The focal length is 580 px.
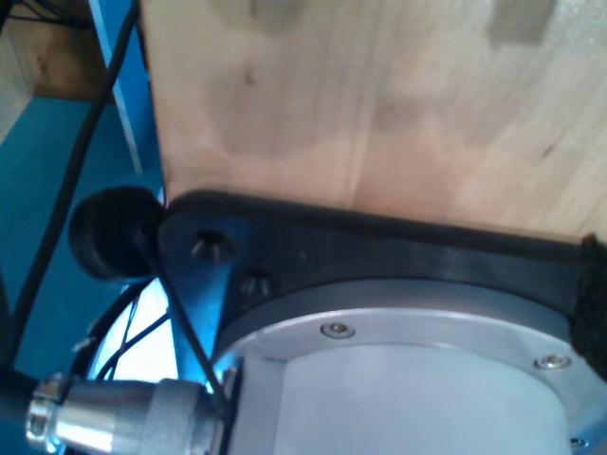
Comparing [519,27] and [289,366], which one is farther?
[289,366]

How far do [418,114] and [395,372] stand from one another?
6.6 cm

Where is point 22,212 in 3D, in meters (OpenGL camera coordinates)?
(-0.533, 0.035, -1.113)

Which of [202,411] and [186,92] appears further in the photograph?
[202,411]

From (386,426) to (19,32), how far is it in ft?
4.15

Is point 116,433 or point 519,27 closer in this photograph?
point 519,27

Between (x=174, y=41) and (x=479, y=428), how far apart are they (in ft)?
0.36

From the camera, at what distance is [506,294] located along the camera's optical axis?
0.13 metres

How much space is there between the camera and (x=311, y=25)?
0.09 metres

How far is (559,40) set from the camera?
9.0 cm

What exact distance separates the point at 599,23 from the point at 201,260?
0.302 feet

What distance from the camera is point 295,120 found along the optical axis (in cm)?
10.7

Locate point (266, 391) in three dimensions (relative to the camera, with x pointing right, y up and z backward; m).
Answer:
(-0.009, -0.041, -0.149)

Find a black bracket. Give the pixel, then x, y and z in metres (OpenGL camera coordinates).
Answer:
(378, 256), at (0.017, -0.006, -0.127)

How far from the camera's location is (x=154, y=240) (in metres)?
0.14

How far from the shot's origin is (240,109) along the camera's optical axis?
0.11 metres

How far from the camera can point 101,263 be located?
0.13 meters

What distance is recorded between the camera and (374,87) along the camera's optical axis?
10.0 centimetres
